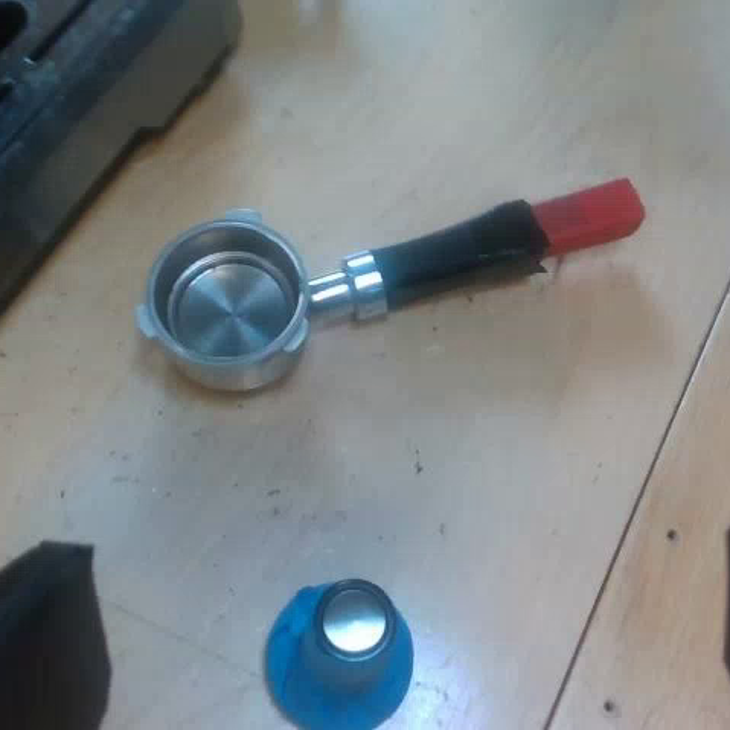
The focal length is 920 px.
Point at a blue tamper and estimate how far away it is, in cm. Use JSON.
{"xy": [339, 654], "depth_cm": 26.1}
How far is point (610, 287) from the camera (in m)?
0.404
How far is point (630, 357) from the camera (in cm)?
39.0
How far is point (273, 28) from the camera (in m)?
0.444
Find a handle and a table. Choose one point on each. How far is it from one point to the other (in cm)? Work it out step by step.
Handle: at (441, 258), depth ≈ 37.2 cm
Table: at (494, 486), depth ≈ 35.9 cm
Gap across the image ≈ 9.3 cm
Depth gap = 37.2 − 35.9 = 1.3 cm
Distance = √(gap across the image² + depth gap²) = √(9.3² + 1.3²) = 9.4 cm
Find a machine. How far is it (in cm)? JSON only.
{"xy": [6, 136], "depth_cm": 33.6}
